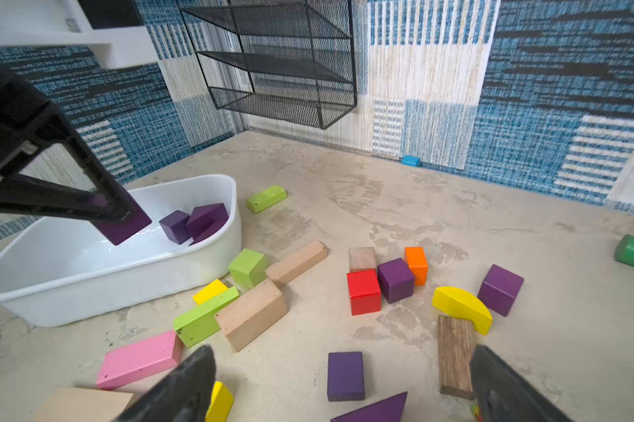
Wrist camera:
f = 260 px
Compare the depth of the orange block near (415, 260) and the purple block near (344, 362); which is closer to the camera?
The purple block
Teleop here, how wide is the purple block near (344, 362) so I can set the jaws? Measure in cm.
2.9cm
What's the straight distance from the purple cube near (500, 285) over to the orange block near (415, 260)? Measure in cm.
8.2cm
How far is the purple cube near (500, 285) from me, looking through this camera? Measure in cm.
25.0cm
